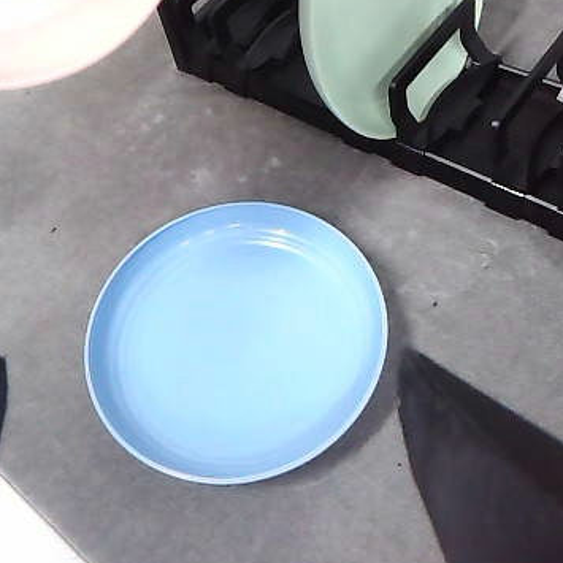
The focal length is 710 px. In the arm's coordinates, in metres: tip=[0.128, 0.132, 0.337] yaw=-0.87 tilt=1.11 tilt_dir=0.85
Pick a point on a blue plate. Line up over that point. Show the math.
Blue plate: pixel (238, 335)
Spot straight below the gripper: below the image
Gap right in the image ≈ -0.060 m
Gap up in the image ≈ 0.188 m
Image right, in the arm's axes = (cos(yaw), sin(yaw)) = (cos(-0.87), sin(-0.87)) = (0.645, -0.764)
Image up, in the arm's axes = (-sin(yaw), cos(yaw)) = (0.764, 0.645)
Move = gap right · image right + gap up · image up = -0.060 · (0.645, -0.764) + 0.188 · (0.764, 0.645) = (0.105, 0.167) m
New position = tip + move = (0.128, 0.132) + (0.105, 0.167) = (0.233, 0.299) m
Length of the move = √(0.105² + 0.167²) = 0.197 m
Lined up already (within 0.02 m)? 0.197 ≥ 0.02, so no
